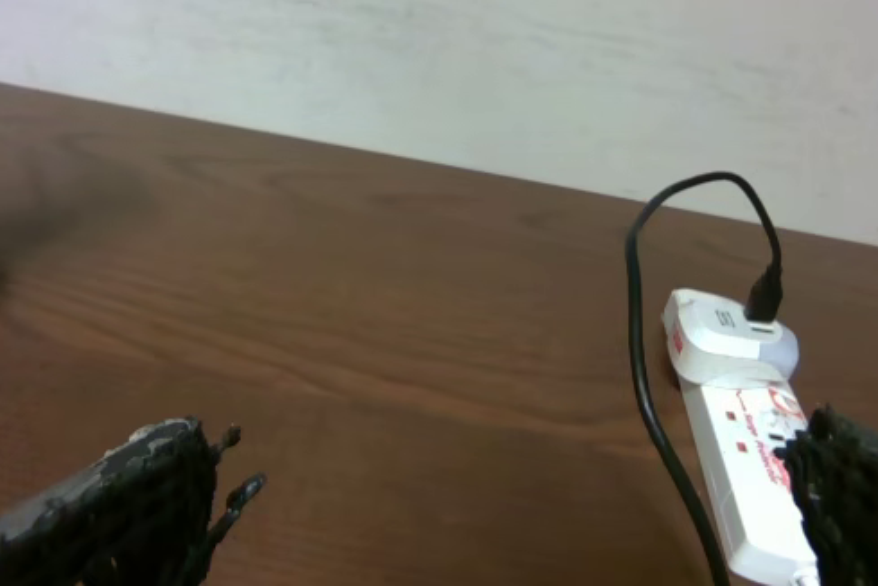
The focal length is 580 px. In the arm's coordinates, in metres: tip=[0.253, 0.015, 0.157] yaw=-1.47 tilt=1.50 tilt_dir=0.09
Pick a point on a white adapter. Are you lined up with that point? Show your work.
White adapter: at (733, 353)
Spot straight below the gripper: below the image
Offset right in the image: about 0.157 m
Offset up in the image: about 0.210 m
Image right, in the arm's axes = (cos(yaw), sin(yaw)) = (cos(-1.47), sin(-1.47)) = (0.101, -0.995)
Image up, in the arm's axes = (-sin(yaw), cos(yaw)) = (0.995, 0.101)
Move = offset right * image right + offset up * image up = 0.157 * (0.101, -0.995) + 0.210 * (0.995, 0.101) = (0.225, -0.135) m
Target = tip + move = (0.253, 0.015) + (0.225, -0.135) = (0.478, -0.120) m
Distance to move = sqrt(0.225^2 + (-0.135)^2) = 0.262 m
Lined up (within 0.02 m)? 0.262 >= 0.02, so no
